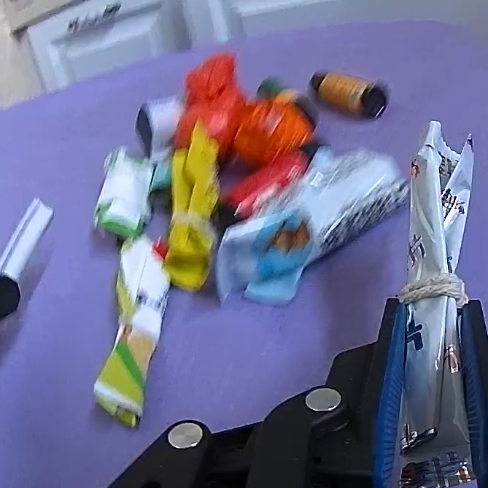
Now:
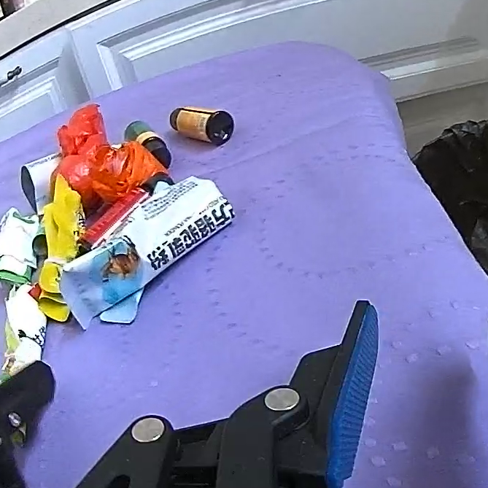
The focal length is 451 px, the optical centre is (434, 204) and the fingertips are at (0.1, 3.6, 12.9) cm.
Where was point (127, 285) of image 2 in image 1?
[287, 261]
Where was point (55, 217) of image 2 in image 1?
[188, 171]
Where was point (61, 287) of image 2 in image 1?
[208, 253]
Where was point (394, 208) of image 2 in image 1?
out of view
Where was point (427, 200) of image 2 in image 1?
out of view
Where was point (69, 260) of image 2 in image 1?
[204, 220]
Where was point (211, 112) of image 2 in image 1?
[367, 84]
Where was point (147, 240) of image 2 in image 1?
[319, 216]
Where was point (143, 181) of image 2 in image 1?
[293, 146]
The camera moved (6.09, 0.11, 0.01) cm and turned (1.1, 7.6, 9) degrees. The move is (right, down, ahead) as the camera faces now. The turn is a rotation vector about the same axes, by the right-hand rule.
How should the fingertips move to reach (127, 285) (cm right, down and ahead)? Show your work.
Match in image 1: (287, 261)
Lens distortion: too large to triangulate
Estimated depth: about 16.6 cm
Right of the camera: about -13.8 cm
Down from the camera: about 3.6 cm
From the fingertips = (right, down, depth) - fingertips = (-13.8, 3.6, 16.6) - (0.1, 3.6, 12.9) = (-13.9, 0.0, 3.7) cm
Between the fingers? no
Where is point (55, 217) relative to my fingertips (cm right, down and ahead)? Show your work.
Match in image 1: (188, 171)
Lens distortion: too large to triangulate
Estimated depth: about 18.6 cm
Right of the camera: about -21.3 cm
Down from the camera: about 0.8 cm
From the fingertips = (right, down, depth) - fingertips = (-21.3, 0.8, 18.6) - (0.1, 3.6, 12.9) = (-21.4, -2.8, 5.7) cm
Between the fingers? no
